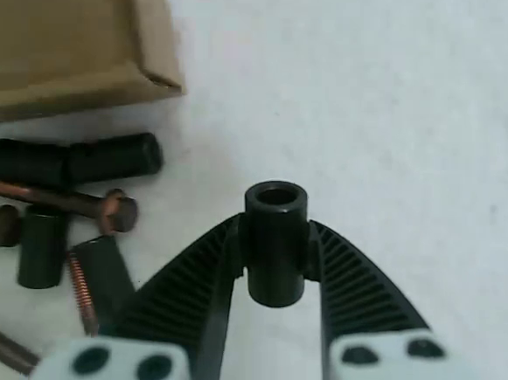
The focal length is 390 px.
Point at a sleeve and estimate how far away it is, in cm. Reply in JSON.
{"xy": [275, 266], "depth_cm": 12.1}
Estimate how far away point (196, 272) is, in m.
0.101
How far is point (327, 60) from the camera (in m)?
0.163
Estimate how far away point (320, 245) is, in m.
0.114
